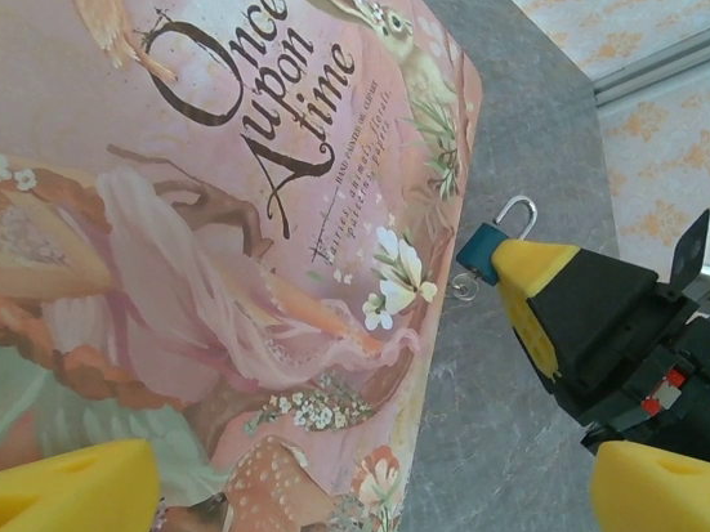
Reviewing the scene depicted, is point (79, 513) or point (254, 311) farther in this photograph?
point (254, 311)

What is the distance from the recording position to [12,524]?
0.06 metres

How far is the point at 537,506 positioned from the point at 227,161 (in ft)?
1.13

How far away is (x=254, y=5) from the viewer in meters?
0.14

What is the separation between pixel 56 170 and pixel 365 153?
0.09 meters

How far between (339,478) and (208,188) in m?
0.08

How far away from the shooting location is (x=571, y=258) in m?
0.23

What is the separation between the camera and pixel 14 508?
70 mm

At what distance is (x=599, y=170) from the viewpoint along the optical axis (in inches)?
23.29

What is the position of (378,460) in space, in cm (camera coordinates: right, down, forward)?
(0.7, 5.7, 14.6)

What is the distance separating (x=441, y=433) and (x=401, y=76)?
20.5cm

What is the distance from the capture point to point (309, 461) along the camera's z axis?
0.420 ft

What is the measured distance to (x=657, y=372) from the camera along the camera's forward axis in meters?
0.18

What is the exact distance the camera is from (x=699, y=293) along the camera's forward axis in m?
0.24

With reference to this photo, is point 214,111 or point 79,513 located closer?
point 79,513

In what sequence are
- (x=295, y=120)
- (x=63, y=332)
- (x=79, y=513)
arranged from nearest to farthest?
(x=79, y=513)
(x=63, y=332)
(x=295, y=120)

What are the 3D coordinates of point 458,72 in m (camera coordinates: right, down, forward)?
(0.045, -0.084, 0.220)

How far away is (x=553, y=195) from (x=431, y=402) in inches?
10.98

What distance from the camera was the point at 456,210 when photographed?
0.655ft

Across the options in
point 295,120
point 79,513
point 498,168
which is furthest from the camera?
point 498,168

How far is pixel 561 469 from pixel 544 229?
0.20m

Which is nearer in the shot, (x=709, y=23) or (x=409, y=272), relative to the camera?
(x=409, y=272)

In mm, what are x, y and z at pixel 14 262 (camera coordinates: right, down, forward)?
(-60, -1, 90)
